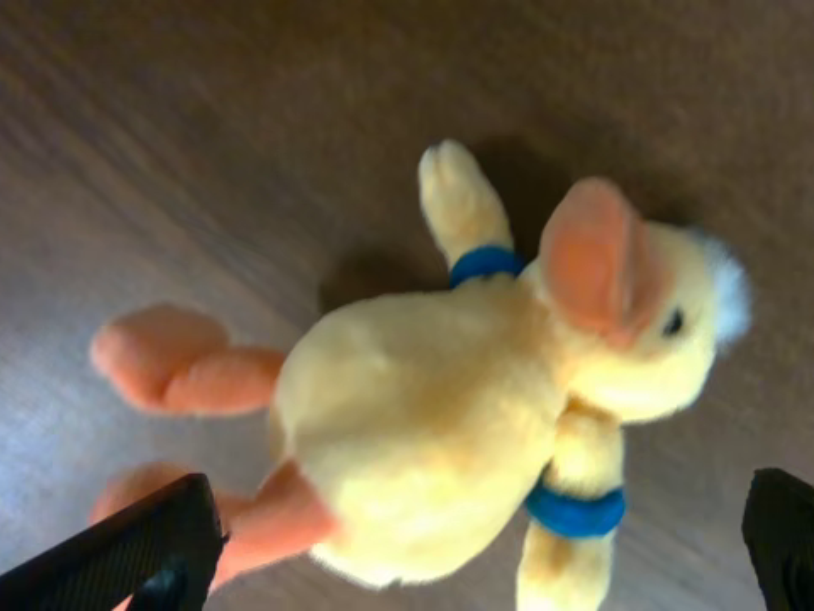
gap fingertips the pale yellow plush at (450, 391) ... 1 inch.
